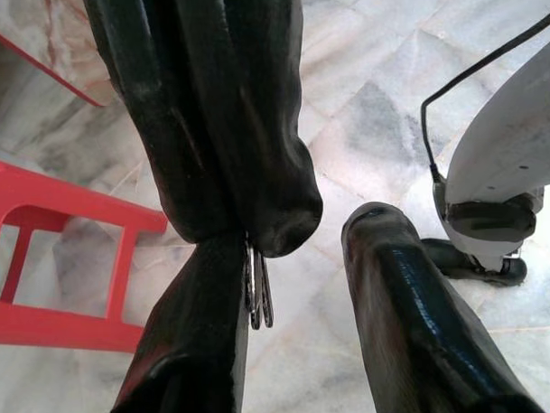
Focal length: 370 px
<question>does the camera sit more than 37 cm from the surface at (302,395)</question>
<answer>yes</answer>
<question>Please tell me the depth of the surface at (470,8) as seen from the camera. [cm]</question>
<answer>83.3 cm</answer>
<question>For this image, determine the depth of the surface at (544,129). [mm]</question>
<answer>233 mm</answer>
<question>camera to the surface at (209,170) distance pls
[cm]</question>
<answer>6.9 cm</answer>
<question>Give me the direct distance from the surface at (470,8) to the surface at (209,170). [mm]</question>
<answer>995 mm</answer>
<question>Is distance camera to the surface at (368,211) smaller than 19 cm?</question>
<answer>yes</answer>
